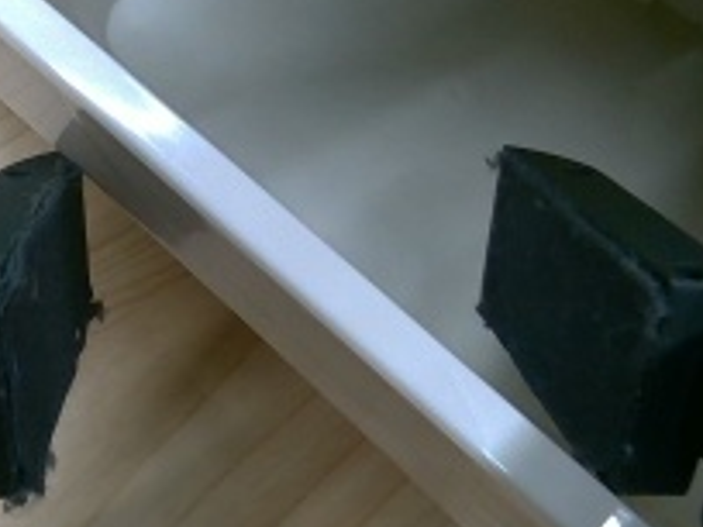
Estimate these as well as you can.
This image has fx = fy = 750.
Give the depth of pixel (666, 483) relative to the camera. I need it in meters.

Somewhere near 0.084 meters.

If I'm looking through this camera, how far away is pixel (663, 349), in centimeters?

About 7.8 centimeters.

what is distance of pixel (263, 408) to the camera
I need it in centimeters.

13.3 centimeters from the camera.

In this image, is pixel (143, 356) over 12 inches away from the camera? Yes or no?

No.

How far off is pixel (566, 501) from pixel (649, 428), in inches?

Approximately 0.6 inches.

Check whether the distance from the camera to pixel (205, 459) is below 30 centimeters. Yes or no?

Yes.

